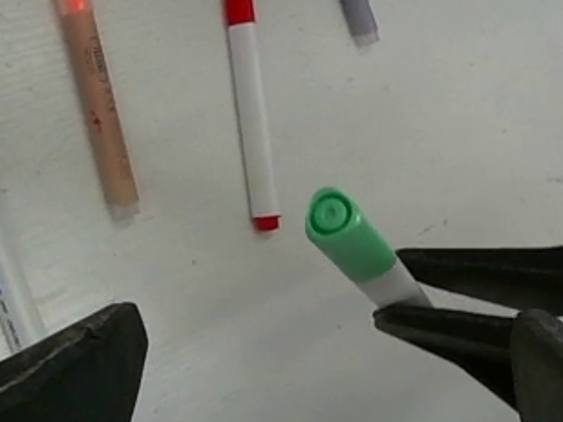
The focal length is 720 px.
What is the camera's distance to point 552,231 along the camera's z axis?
1.471ft

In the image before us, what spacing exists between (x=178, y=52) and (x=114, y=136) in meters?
0.050

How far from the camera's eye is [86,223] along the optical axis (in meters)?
0.295

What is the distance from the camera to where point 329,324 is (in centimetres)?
35.7

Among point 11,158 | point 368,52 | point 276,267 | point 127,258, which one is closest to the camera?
point 11,158

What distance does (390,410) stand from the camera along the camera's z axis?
377 millimetres

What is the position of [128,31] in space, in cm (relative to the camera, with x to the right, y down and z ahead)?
(-6.2, -7.3, 30.5)

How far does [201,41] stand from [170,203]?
73mm

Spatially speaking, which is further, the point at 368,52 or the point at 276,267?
the point at 368,52

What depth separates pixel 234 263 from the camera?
1.080 feet

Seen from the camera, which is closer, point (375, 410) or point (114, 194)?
point (114, 194)

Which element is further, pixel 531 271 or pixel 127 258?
pixel 127 258

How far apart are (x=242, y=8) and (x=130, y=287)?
0.131m

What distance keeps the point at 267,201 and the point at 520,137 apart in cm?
18.9

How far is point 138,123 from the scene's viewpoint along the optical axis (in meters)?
0.306

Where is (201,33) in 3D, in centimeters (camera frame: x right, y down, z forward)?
(-3.4, -7.7, 32.2)

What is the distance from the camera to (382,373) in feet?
1.229

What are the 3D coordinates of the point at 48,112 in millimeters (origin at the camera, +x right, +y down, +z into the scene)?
(-89, -38, 287)

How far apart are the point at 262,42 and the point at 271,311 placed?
0.125 meters

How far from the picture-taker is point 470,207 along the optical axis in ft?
1.342

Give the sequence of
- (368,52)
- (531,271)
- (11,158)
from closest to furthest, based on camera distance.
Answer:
(531,271)
(11,158)
(368,52)

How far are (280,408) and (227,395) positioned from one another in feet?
0.098

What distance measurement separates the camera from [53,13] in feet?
0.945
